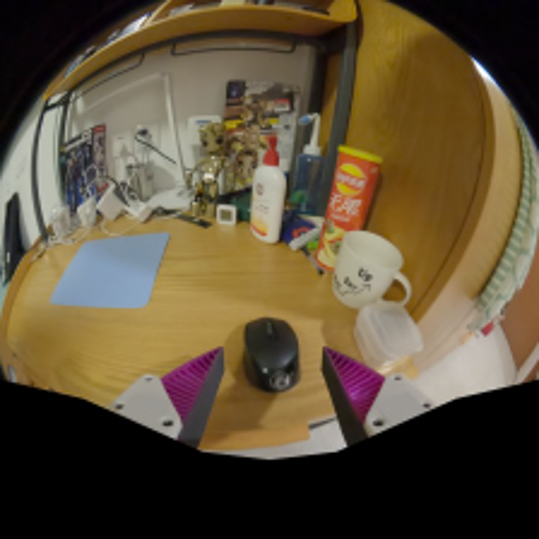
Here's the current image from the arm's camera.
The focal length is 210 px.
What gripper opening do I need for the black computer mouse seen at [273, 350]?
Looks like 2.0 in.
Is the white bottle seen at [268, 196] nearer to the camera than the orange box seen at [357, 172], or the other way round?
I'd say the orange box.
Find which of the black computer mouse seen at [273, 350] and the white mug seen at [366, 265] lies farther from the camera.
The white mug is the farther one.
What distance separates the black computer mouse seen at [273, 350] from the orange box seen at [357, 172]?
roughly 9.8 in
